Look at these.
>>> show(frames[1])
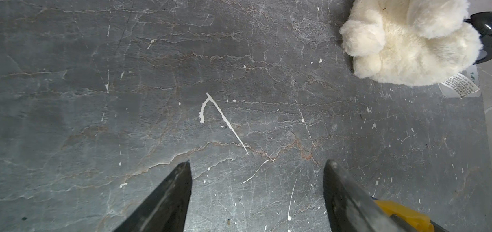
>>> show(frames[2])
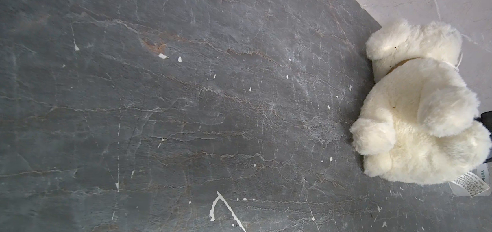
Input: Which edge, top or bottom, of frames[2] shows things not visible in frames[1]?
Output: Top
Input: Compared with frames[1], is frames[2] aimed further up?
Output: Yes
